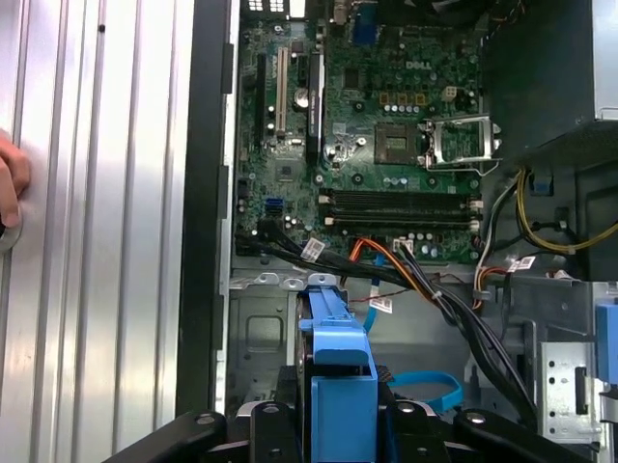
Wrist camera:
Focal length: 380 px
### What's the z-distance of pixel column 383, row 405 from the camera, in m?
0.125 m

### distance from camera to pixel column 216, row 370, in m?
0.220 m

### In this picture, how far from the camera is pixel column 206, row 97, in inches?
8.8 in

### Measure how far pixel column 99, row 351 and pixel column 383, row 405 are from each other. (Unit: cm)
35.3 cm

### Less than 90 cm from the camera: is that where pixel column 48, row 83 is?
Yes

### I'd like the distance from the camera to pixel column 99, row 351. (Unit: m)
0.382 m

